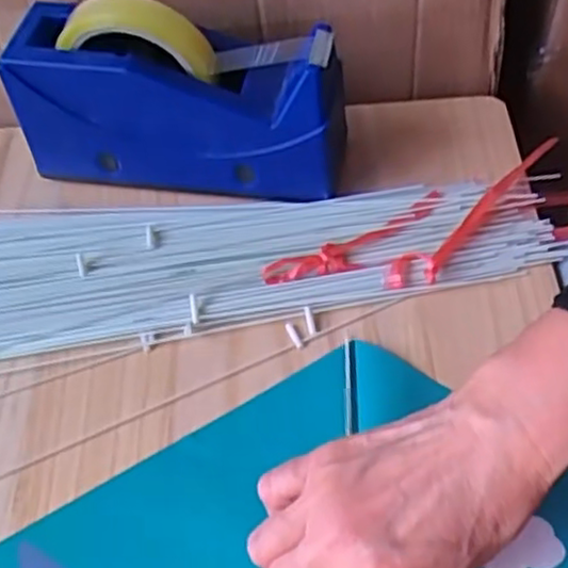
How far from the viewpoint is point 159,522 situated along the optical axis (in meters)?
0.370

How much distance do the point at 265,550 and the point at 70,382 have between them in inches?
6.64

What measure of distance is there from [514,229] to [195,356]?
0.678ft

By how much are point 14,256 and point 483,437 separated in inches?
12.59

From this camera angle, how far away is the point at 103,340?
431 millimetres

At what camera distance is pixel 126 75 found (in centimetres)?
43.0

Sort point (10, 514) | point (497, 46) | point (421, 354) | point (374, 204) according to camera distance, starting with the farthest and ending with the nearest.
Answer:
1. point (497, 46)
2. point (374, 204)
3. point (421, 354)
4. point (10, 514)

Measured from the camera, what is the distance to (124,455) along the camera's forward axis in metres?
0.391

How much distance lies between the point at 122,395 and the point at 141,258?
9.2cm

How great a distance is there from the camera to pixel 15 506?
14.87 inches

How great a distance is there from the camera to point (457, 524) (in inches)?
10.81

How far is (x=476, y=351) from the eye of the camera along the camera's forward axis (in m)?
0.418

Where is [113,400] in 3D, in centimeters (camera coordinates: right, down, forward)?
(-9.4, 6.4, 40.9)

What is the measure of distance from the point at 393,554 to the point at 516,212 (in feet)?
0.852

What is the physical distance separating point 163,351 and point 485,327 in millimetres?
187

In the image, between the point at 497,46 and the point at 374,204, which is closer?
the point at 374,204

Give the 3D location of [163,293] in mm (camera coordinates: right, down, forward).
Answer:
(-72, 6, 444)

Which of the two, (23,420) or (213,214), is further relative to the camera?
(213,214)

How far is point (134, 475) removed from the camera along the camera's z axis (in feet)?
1.259

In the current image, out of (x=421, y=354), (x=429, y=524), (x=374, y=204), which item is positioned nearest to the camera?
(x=429, y=524)

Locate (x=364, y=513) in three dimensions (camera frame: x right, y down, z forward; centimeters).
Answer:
(3.1, 8.6, 27.8)

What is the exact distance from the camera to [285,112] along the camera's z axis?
0.431 metres

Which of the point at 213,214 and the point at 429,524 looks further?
the point at 213,214
